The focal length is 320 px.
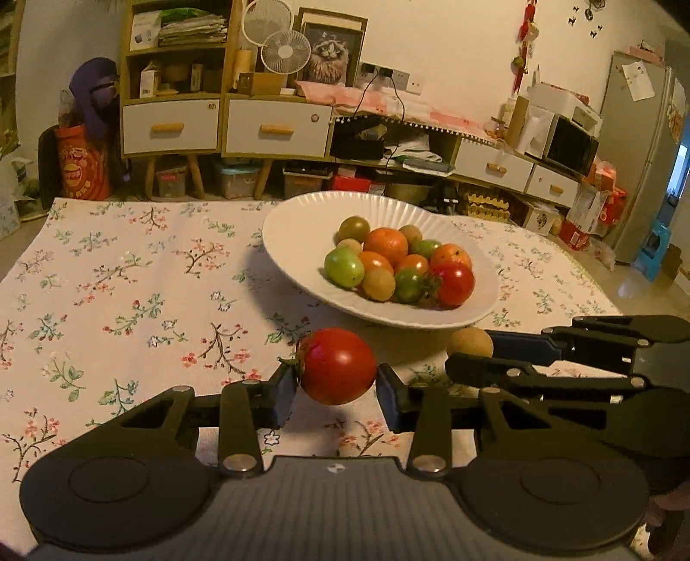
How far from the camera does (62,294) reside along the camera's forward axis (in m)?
0.201

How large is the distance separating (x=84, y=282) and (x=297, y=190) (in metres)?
1.042

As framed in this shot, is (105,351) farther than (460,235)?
No

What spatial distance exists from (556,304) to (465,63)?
1422 millimetres

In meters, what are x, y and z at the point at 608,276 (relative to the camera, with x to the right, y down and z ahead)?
(1.570, -0.113, 1.343)

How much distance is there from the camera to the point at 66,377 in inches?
5.93

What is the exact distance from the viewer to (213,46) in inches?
29.26

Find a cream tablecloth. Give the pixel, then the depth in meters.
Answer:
(130,293), 0.221 meters

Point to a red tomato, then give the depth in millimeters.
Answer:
(339,366), 137 millimeters

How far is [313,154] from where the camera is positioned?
1.076 m

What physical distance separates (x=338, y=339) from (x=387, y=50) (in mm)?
1431

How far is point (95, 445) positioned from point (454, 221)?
0.467 m

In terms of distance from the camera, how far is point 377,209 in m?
0.341

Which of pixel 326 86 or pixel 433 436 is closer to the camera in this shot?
pixel 433 436

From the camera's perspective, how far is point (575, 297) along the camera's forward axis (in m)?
0.334

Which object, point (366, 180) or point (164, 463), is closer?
point (164, 463)

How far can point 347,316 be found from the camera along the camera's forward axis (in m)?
0.250

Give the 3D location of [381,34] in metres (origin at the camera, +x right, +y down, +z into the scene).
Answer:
(0.193, -1.105, 1.015)

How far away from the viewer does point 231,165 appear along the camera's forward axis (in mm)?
1069
